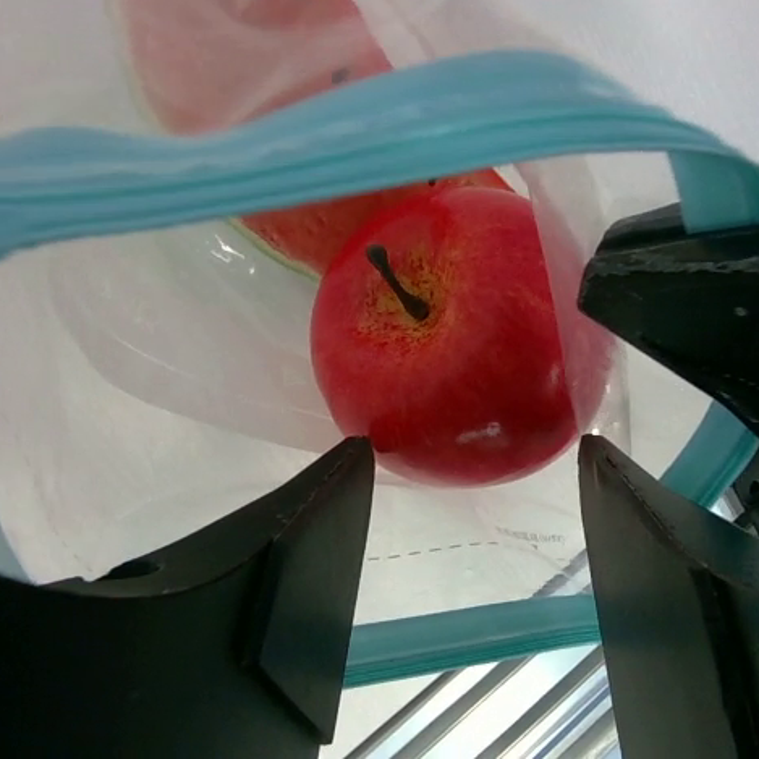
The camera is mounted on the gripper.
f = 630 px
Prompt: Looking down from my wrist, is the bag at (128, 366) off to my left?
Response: Yep.

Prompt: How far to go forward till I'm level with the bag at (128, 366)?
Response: Approximately 5.4 centimeters.

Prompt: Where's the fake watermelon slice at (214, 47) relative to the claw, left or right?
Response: Left.

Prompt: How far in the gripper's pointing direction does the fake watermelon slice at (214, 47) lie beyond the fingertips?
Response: Approximately 12.8 centimeters.

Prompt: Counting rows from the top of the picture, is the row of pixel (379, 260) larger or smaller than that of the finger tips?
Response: Smaller.

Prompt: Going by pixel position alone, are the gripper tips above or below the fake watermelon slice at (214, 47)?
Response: Below.

